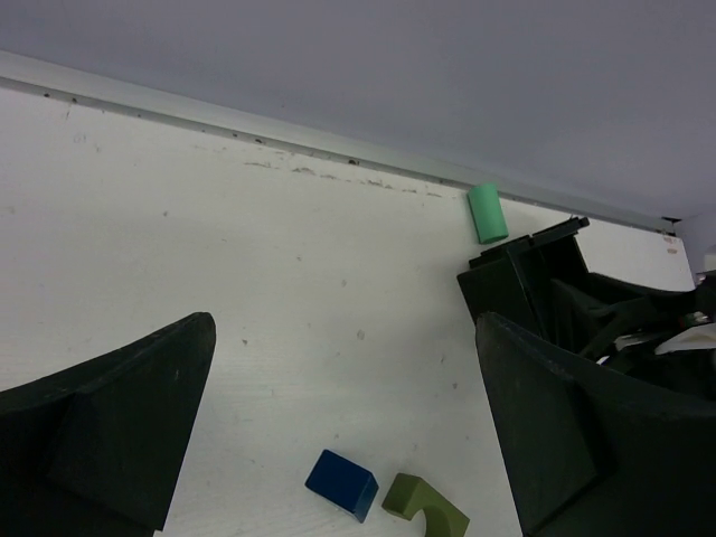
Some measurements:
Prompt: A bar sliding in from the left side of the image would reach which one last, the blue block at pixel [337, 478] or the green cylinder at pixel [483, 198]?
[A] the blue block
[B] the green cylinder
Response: [B] the green cylinder

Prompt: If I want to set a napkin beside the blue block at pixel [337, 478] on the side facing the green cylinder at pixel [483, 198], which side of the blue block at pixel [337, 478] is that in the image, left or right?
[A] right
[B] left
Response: [A] right

